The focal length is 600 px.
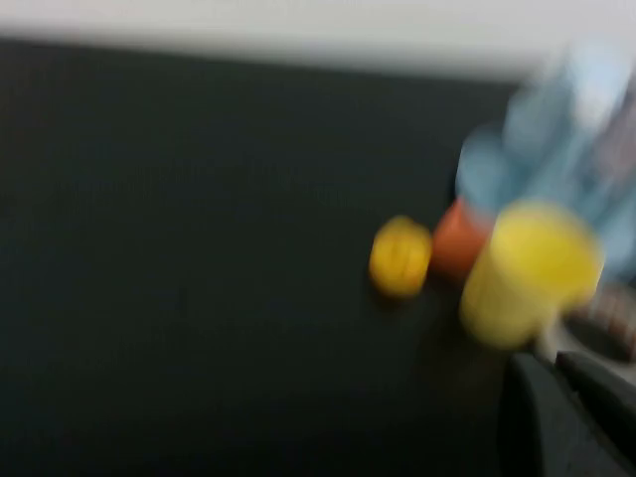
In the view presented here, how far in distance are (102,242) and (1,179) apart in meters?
0.095

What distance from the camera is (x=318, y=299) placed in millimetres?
448

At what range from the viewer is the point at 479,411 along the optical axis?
16.22 inches

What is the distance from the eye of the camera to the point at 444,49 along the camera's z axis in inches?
28.49

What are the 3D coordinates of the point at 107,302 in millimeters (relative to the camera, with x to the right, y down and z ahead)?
(-139, 38, 399)

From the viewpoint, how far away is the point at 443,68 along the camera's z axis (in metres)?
0.746

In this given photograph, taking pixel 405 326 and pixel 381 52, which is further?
pixel 381 52

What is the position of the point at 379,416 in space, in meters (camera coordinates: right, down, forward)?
(0.038, 0.111, 0.391)

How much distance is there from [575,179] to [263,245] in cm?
27.0

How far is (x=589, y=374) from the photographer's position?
10.3cm

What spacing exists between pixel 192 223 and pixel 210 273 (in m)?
0.051

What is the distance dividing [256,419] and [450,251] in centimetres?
21.2

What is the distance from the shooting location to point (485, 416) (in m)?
0.411

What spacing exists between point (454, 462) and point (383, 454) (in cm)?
4.6

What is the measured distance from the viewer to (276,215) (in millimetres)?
499

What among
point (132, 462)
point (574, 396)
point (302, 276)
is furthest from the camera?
point (302, 276)

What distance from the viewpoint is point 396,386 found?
412 mm

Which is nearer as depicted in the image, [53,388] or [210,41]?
[53,388]

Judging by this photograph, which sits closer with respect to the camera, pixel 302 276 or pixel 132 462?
pixel 132 462

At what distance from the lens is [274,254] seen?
0.467 m

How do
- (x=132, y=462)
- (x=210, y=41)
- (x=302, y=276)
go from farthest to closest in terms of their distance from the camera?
(x=210, y=41)
(x=302, y=276)
(x=132, y=462)

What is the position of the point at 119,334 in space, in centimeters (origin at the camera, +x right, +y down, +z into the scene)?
(-12.7, 5.7, 38.5)

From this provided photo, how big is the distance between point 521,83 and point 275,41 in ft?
1.087
